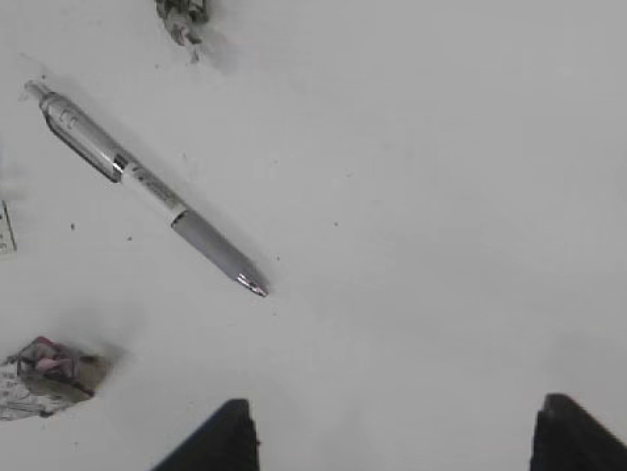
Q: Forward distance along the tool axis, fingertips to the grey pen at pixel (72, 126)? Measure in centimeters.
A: About 21.5cm along the axis.
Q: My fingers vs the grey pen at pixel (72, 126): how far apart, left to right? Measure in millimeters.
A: About 147mm left, I think.
